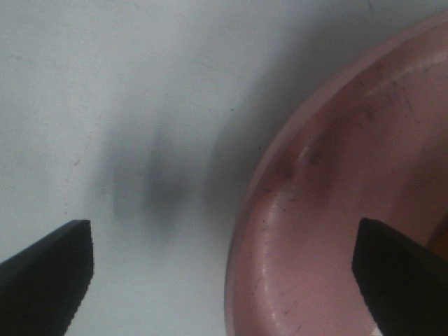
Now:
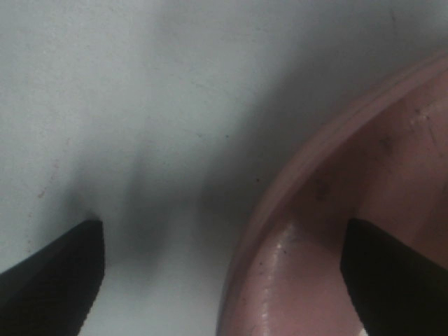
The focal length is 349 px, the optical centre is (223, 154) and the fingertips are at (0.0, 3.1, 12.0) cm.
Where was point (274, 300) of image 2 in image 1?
[275, 255]
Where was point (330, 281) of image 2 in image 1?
[324, 238]
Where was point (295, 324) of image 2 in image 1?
[295, 277]
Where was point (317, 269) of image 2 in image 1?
[311, 224]
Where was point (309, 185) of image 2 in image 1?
[302, 150]
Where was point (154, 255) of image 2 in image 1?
[170, 217]
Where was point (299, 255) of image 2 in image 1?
[296, 213]
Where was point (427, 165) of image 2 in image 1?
[406, 131]
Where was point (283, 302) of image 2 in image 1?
[284, 257]
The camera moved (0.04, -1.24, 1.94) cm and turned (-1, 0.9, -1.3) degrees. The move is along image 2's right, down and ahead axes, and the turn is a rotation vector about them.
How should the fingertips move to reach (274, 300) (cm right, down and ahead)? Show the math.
Same point in image 1: (275, 255)
Lens distortion: small
With the camera's turn undone = (275, 255) rotated by (1, -0.9, 1.3) degrees = (267, 249)
Parallax in y = 249 - 300 = -51 px
Pixels from centre = 249 - 154 = 95 px
Depth = (focal length * move down - pixels from centre * move ahead) / parallax = (349 * (-1.24) - 95 * 1.94) / (-51) = (-432.76 - 184.3) / (-51) = -617.06 / (-51) = 12.1 cm
Right of the camera = (x - centre x) * depth / focal length = (274 - 223) * 12.1 / 349 = 1.8 cm
Down from the camera = (y - centre y) * depth / focal length = (300 - 154) * 12.1 / 349 = 5.1 cm
Offset = (right, down, depth) - fingertips = (1.8, 5.1, 12.1) - (0.0, 3.1, 12.0) = (1.8, 2.0, 0.1) cm
Between the fingers? maybe
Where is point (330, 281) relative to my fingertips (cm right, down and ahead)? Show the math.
Same point in image 1: (324, 238)
Lens distortion: small
With the camera's turn undone = (324, 238) rotated by (1, -0.9, 1.3) degrees = (316, 233)
Parallax in y = 233 - 281 = -48 px
Pixels from centre = 233 - 154 = 79 px
Depth = (focal length * move down - pixels from centre * move ahead) / parallax = (349 * (-1.24) - 79 * 1.94) / (-48) = (-432.76 - 153.26) / (-48) = -586.02 / (-48) = 12.2 cm
Right of the camera = (x - centre x) * depth / focal length = (330 - 223) * 12.2 / 349 = 3.7 cm
Down from the camera = (y - centre y) * depth / focal length = (281 - 154) * 12.2 / 349 = 4.4 cm
Offset = (right, down, depth) - fingertips = (3.7, 4.4, 12.2) - (0.0, 3.1, 12.0) = (3.7, 1.3, 0.2) cm
Between the fingers? maybe
